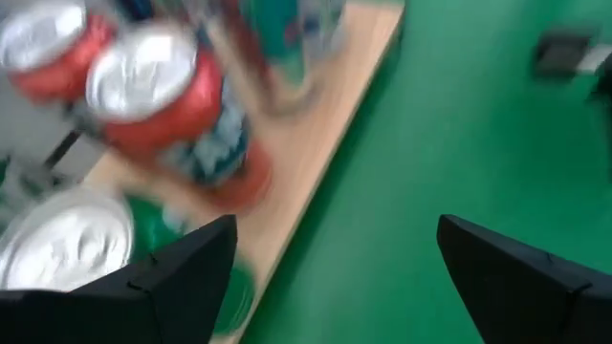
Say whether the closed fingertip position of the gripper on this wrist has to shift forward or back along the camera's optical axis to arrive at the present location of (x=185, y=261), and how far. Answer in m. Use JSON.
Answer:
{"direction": "back", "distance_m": 0.038}

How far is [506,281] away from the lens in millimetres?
75

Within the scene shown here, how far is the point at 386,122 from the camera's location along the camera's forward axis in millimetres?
321

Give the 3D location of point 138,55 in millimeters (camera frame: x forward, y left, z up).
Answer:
(159, 88, 62)

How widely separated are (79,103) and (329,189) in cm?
19.8

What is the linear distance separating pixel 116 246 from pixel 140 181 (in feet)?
0.58

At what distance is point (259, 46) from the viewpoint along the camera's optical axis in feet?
0.66

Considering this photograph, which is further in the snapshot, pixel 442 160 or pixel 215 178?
pixel 442 160

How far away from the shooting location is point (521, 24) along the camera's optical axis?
36.2 centimetres

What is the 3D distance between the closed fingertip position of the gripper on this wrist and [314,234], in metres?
0.17

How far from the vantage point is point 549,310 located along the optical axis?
63 millimetres

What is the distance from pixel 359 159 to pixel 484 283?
226mm

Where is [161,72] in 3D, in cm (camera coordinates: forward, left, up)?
(15.0, 7.2, 5.0)

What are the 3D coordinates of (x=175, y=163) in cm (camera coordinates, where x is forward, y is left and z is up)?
(15.8, 6.8, 0.6)

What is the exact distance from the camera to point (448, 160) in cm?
29.2

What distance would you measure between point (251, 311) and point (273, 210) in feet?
0.24

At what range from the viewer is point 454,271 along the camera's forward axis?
97mm

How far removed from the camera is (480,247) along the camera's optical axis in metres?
0.08

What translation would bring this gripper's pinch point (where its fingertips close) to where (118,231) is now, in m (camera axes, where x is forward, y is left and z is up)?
(0.004, 0.081, -0.002)

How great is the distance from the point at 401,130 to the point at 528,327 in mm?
262

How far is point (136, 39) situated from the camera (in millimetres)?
165

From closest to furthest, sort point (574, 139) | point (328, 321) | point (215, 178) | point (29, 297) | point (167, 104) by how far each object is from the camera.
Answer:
point (29, 297)
point (167, 104)
point (215, 178)
point (328, 321)
point (574, 139)

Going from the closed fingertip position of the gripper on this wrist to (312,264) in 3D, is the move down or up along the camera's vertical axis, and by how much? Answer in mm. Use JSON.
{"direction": "down", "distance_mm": 56}

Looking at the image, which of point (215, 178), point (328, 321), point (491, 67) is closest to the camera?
point (215, 178)

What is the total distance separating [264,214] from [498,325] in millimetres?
180

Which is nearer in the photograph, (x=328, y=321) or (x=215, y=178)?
(x=215, y=178)

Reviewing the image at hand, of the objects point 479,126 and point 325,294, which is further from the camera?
point 479,126
